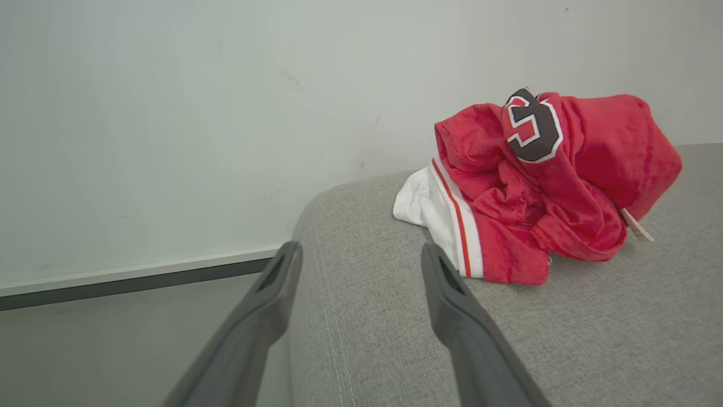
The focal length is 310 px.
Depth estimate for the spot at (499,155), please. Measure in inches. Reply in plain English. The distance from the camera to the spot at (499,155) is 9.8 in.
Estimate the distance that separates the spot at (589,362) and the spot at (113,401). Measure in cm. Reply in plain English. Straight-line distance, the spot at (589,362) to the spot at (113,401): 66.6 cm.
